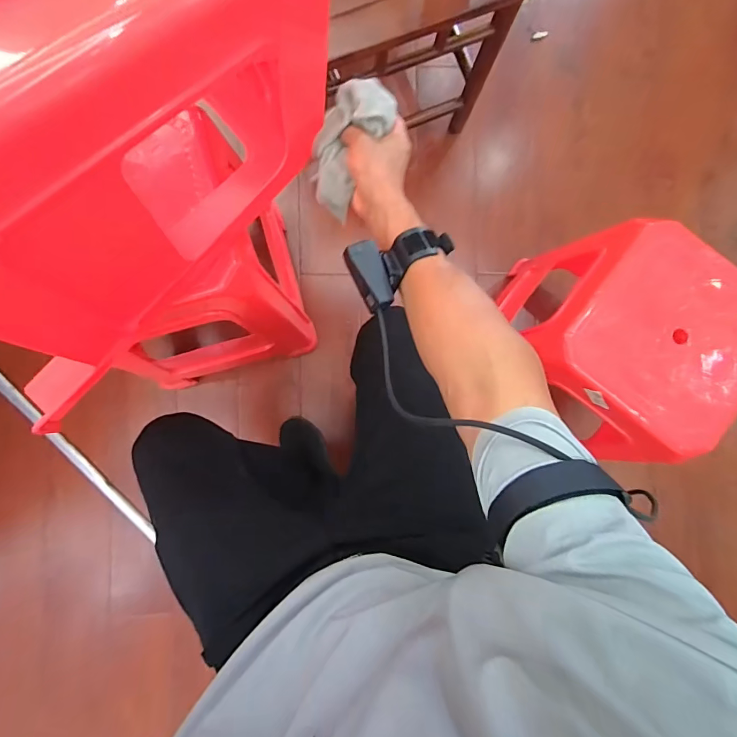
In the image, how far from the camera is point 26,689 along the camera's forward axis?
101.7 cm

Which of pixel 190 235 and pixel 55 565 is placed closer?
pixel 190 235

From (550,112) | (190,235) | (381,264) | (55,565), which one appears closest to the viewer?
(381,264)

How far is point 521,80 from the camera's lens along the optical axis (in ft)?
3.722

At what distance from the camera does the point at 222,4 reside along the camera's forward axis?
281 mm

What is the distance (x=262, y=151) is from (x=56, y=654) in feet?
4.100

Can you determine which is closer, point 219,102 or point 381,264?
point 381,264

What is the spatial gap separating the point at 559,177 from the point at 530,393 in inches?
37.41

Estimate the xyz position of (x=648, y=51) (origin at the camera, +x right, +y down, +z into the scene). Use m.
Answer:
(0.673, -0.761, 1.015)

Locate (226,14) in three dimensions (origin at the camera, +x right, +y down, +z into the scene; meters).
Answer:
(-0.096, -0.240, 0.287)

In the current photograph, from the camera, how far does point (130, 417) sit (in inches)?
40.04

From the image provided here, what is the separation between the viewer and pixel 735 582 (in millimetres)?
1068

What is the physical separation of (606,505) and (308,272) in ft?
2.960

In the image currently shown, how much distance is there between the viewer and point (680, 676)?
16.5cm

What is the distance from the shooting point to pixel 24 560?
0.983 meters

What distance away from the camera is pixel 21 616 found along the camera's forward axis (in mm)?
995

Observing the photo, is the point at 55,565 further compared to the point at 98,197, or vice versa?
the point at 55,565

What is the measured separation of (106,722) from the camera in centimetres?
103.9

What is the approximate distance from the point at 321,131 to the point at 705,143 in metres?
1.050

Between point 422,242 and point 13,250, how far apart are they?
0.312 m

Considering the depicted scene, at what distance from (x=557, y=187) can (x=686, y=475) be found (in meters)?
0.806

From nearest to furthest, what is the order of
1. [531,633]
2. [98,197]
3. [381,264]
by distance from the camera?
1. [531,633]
2. [98,197]
3. [381,264]

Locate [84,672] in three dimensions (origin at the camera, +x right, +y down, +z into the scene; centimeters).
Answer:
(-69.6, 74.3, 103.5)
